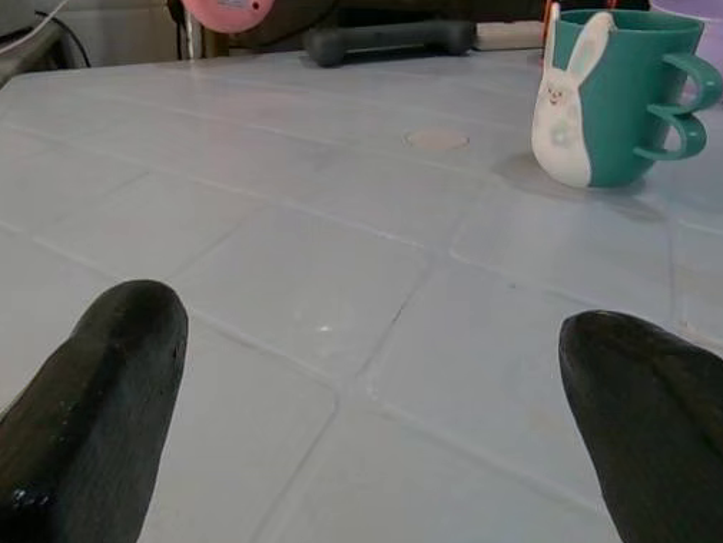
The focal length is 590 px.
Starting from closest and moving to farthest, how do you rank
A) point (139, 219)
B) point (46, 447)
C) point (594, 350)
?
point (46, 447) < point (594, 350) < point (139, 219)

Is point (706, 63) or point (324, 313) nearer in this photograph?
point (324, 313)

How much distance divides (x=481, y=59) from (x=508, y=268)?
1.539ft

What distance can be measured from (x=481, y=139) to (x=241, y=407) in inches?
12.38

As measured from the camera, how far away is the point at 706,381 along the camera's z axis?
0.07m

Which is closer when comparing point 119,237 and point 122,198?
point 119,237

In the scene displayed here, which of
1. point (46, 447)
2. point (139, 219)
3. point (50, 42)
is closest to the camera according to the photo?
point (46, 447)

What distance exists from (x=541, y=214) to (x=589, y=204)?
3.4cm

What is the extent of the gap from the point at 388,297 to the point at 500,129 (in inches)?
10.03

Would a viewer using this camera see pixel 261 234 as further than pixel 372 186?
No

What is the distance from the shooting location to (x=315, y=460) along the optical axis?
0.605 feet

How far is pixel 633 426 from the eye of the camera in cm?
8.0

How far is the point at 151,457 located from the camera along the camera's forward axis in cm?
8.4

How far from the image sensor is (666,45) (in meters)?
0.30

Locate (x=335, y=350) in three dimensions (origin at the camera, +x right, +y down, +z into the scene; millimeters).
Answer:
(-11, 32, 233)

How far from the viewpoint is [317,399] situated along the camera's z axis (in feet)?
0.68

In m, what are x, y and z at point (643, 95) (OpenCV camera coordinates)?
(0.151, -0.095, 0.319)

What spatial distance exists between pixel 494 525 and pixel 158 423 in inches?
4.61

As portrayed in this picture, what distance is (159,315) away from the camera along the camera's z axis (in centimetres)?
9.0

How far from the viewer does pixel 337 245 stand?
1.006ft

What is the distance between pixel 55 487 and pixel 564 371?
0.08 meters

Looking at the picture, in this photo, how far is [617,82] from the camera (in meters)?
0.32

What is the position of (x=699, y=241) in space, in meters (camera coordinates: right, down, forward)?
(0.179, -0.016, 0.315)
